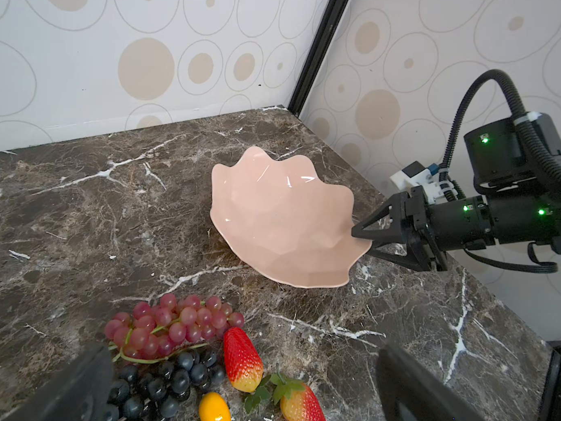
- What's the distance from my viewpoint to the yellow-orange oval fruit at [215, 415]? Use a full sentence.
- From where the picture was taken, the yellow-orange oval fruit at [215, 415] is about 0.262 m away.
- Kindly provide the distance between the point at [469, 68] and the yellow-orange oval fruit at [215, 415]. Use a full sentence.
- The point at [469, 68] and the yellow-orange oval fruit at [215, 415] sit about 0.649 m from each other.
- distance from camera to the point at [38, 122]? Use a full sentence.
- Measured from the camera, the point at [38, 122] is 0.390 m away.
- I need to know which of the point at [469, 68] and the point at [123, 197] is farther from the camera. Use a full sentence.
- Comparing how far the point at [469, 68] and the point at [123, 197] are from the camera, the farther is the point at [469, 68].
- Estimate the true distance between the point at [393, 168] and the point at [123, 197]. Use a full sentence.
- The Euclidean distance from the point at [393, 168] to the point at [123, 197] measures 0.591 m.
